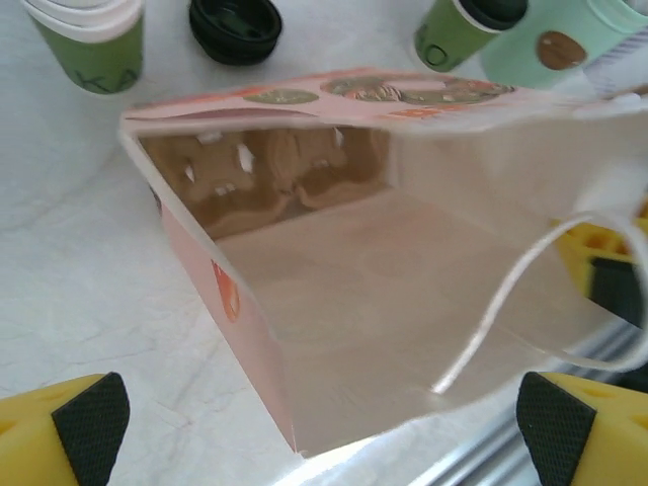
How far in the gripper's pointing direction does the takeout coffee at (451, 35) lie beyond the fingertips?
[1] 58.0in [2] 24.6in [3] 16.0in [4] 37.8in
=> [3]
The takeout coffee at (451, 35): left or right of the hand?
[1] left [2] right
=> [2]
